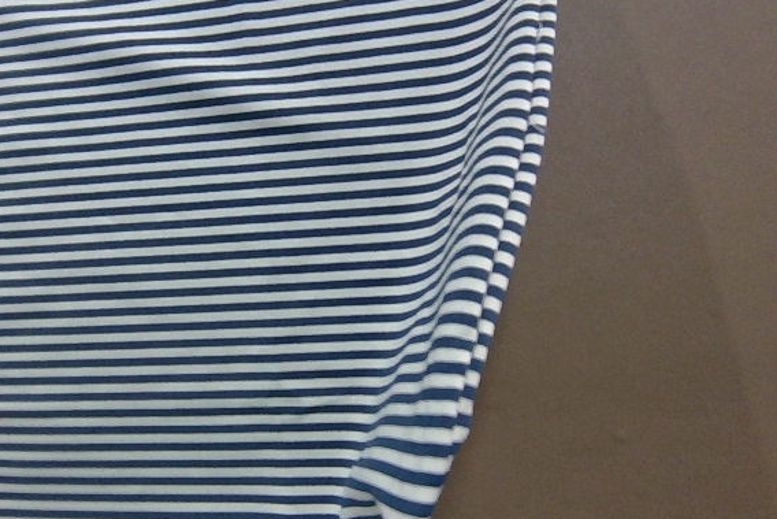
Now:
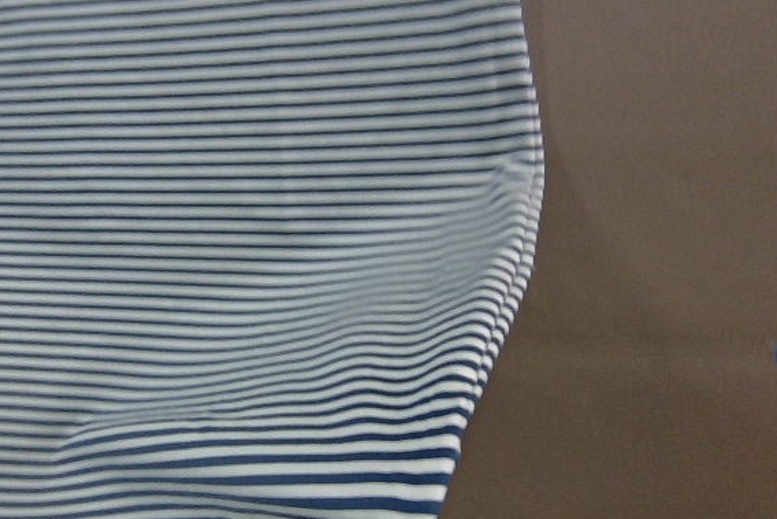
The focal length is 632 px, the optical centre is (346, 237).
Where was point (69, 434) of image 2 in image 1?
out of view
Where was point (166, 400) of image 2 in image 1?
out of view
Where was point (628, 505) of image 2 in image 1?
out of view
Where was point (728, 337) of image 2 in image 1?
out of view
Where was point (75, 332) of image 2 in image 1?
out of view
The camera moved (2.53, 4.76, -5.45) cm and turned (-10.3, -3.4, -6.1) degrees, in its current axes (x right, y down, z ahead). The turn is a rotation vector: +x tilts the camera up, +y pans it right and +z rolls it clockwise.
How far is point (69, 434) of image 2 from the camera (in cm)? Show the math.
Same point in image 1: out of view, so can't triangulate
Estimated depth ≈ 27.6 cm
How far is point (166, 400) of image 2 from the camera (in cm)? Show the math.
Same point in image 1: out of view, so can't triangulate
Estimated depth ≈ 27.1 cm
